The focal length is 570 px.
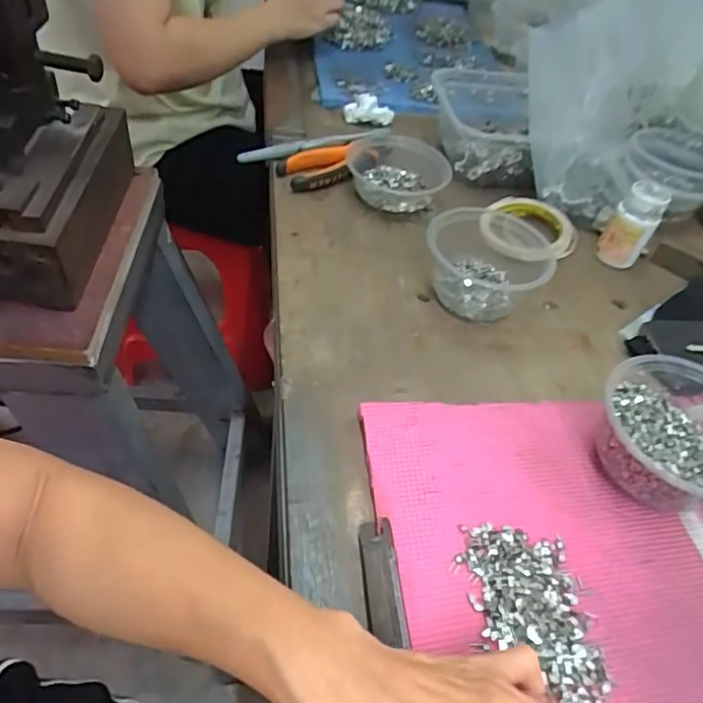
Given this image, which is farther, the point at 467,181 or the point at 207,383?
the point at 207,383

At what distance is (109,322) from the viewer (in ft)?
1.83

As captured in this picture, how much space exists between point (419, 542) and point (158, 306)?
1.936 feet

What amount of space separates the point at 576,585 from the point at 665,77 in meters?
0.58

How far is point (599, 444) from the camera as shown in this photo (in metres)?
0.41

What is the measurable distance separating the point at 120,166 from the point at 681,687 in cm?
68.5

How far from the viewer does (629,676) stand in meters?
0.33

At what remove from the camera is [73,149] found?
52.7cm

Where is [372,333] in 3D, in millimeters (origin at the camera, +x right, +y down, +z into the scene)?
(18, -16, 499)

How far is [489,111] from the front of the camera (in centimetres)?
81.3

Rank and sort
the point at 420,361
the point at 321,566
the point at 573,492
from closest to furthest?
1. the point at 321,566
2. the point at 573,492
3. the point at 420,361

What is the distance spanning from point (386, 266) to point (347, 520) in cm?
27.0

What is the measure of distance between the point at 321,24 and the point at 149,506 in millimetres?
771

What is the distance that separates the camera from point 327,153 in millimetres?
652

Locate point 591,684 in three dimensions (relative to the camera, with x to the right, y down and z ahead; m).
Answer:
(0.136, 0.189, 0.322)

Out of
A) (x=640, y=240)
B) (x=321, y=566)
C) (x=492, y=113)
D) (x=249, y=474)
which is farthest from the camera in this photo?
(x=249, y=474)

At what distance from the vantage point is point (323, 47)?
85.4cm

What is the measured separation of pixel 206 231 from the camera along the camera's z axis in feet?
3.11

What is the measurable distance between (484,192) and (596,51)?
174 mm

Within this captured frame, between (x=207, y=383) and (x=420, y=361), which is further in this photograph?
(x=207, y=383)

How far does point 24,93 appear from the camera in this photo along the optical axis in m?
0.48

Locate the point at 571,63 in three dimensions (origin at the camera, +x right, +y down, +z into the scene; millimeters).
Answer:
(223, -292, 574)

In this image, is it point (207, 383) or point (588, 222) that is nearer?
point (588, 222)
